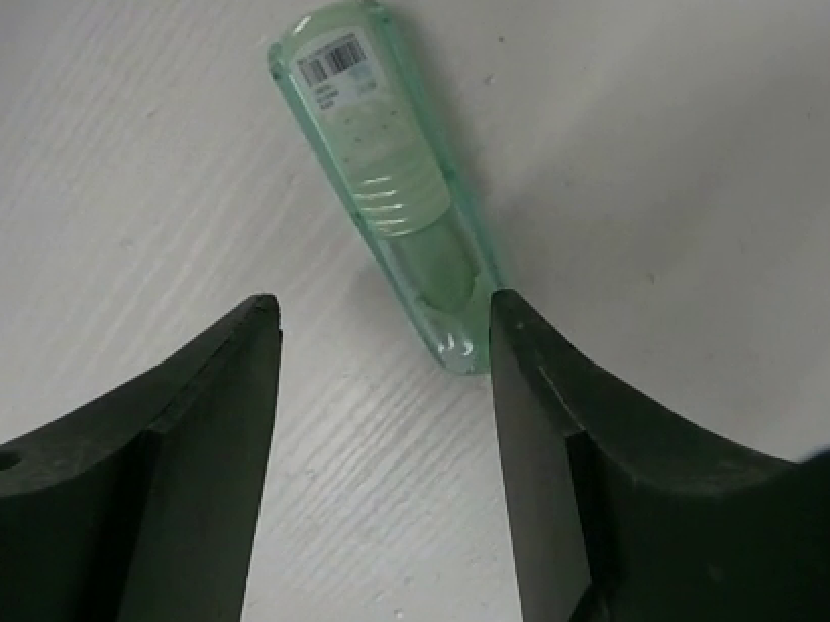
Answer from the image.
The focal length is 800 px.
Q: Tool tip moves 1.3 centimetres along its heading. Still short of the pale green marker located at (380, 154) afterwards? (yes/no)
A: Yes.
